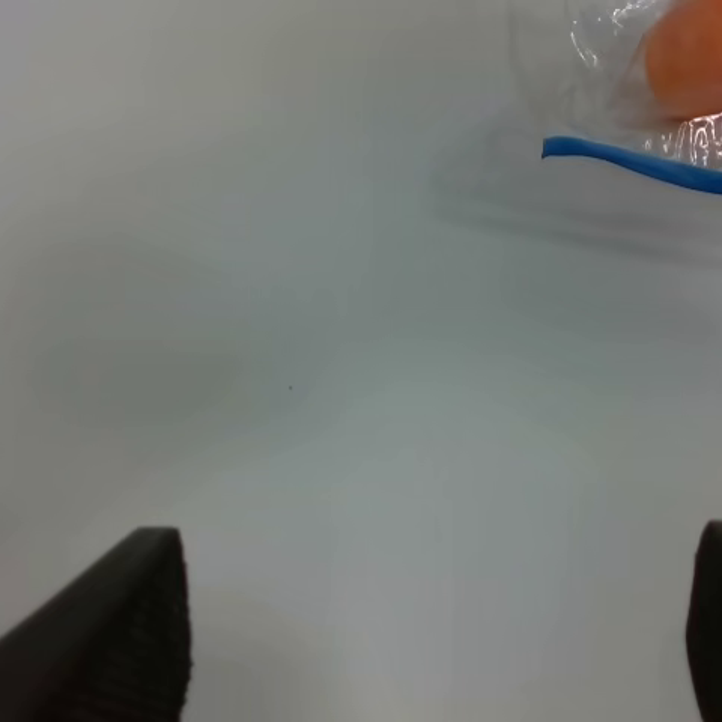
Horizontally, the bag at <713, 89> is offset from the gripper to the right.
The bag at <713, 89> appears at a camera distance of 50.4 cm.
